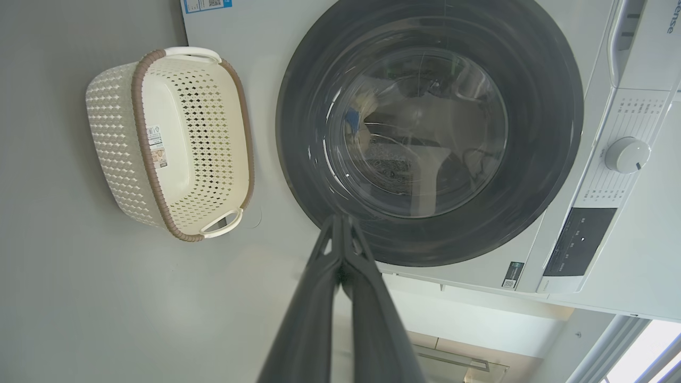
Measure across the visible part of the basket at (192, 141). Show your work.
Physical span: about 24.1 cm
Opposite edges: (101, 162), (249, 129)
Span in the image = sqrt((249 - 101)^2 + (162 - 129)^2) = 152 px
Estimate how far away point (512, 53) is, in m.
0.36
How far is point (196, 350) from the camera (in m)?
0.64
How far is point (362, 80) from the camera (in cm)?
45.2
